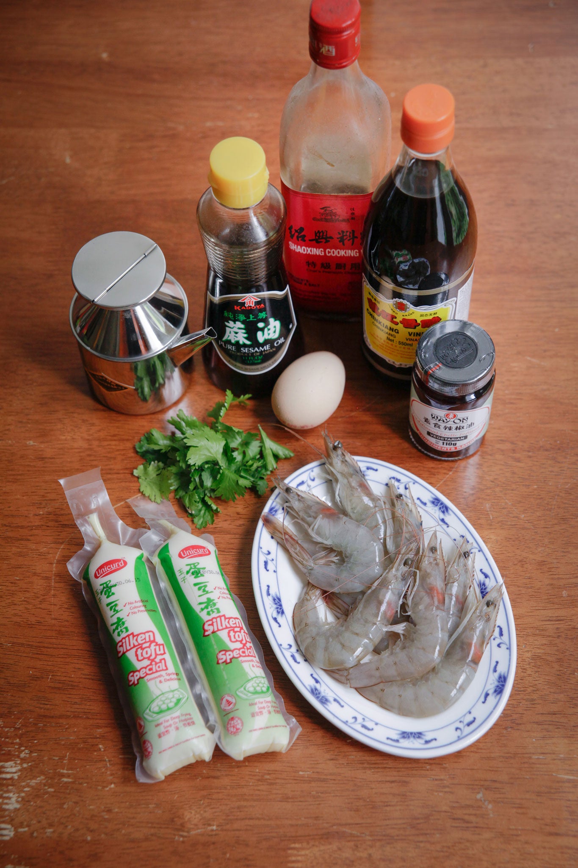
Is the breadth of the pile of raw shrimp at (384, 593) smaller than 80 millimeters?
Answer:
no
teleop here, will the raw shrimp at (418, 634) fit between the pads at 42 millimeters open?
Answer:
yes
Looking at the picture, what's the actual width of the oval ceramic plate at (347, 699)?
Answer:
about 152 millimeters
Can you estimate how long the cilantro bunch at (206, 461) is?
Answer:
about 114 millimeters
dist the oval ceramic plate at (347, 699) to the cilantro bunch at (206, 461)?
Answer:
about 196 millimeters
